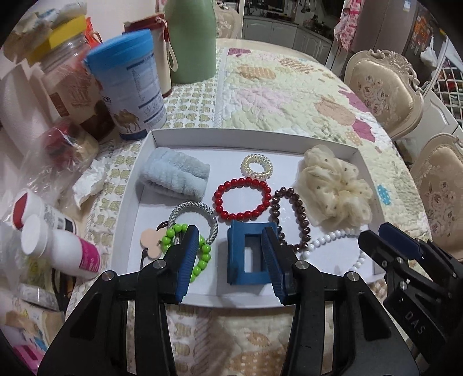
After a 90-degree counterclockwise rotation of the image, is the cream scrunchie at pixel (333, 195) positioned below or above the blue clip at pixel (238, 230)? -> above
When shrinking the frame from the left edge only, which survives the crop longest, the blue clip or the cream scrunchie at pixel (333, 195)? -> the cream scrunchie
